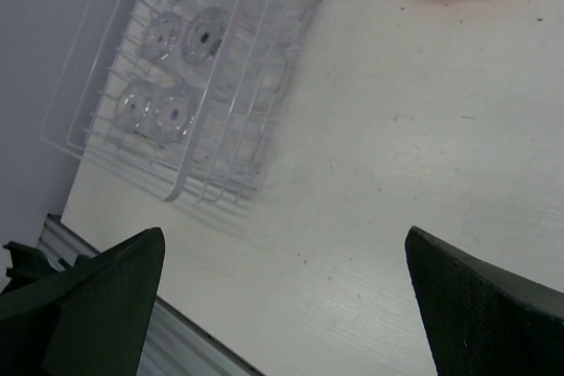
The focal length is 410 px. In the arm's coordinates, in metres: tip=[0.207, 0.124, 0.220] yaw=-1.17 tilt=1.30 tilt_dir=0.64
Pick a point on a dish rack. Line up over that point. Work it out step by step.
Dish rack: pixel (184, 117)
Spot straight below the gripper: (469, 265)
Offset right in the image ≈ -0.210 m
Offset up in the image ≈ 0.143 m
Image right, in the arm's axes = (cos(yaw), sin(yaw)) = (cos(-1.17), sin(-1.17)) = (0.390, -0.921)
Image up, in the arm's axes = (-sin(yaw), cos(yaw)) = (0.921, 0.390)
Move = offset right × image right + offset up × image up = -0.210 × (0.390, -0.921) + 0.143 × (0.921, 0.390) = (0.050, 0.249) m
Target = tip + move = (0.207, 0.124) + (0.050, 0.249) = (0.257, 0.373) m
Length of the move = √(0.050² + 0.249²) = 0.254 m
Lined up to begin with (within 0.02 m)? 0.254 ≥ 0.02, so no
